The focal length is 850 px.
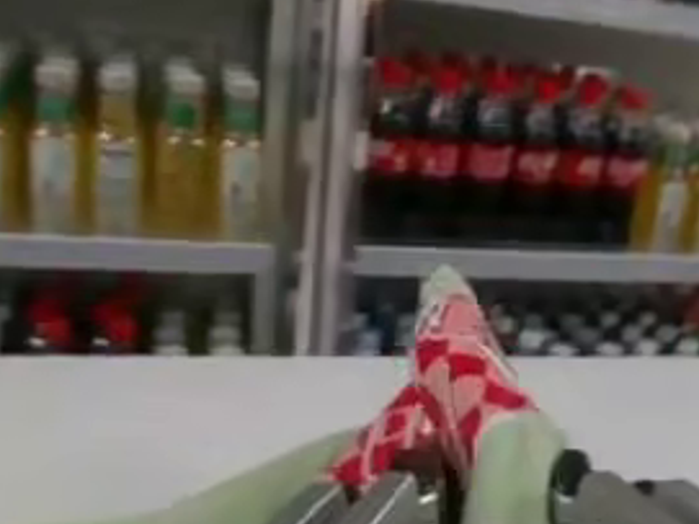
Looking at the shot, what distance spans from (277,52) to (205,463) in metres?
1.011

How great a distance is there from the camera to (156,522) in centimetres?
35.7

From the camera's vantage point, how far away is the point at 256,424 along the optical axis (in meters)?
0.475

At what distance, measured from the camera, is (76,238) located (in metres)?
1.032

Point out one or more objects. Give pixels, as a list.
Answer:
- raised fabric [450, 401]

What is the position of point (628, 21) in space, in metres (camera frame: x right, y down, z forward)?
(0.382, -0.327, 1.127)

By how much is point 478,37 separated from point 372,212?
46.7 cm

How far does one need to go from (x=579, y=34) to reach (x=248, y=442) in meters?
1.215

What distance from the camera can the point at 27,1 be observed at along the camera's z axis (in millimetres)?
1274

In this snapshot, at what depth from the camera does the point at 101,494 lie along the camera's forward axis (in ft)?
1.311

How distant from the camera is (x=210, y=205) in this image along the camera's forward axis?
108.3 cm

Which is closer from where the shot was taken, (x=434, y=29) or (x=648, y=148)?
(x=648, y=148)

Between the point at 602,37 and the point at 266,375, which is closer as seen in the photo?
the point at 266,375

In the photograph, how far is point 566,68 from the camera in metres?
1.463

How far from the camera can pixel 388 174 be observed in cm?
111.2

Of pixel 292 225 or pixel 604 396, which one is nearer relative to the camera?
pixel 604 396

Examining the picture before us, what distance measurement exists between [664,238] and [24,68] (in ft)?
2.935

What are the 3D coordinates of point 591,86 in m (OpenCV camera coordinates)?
(0.353, -0.254, 1.204)
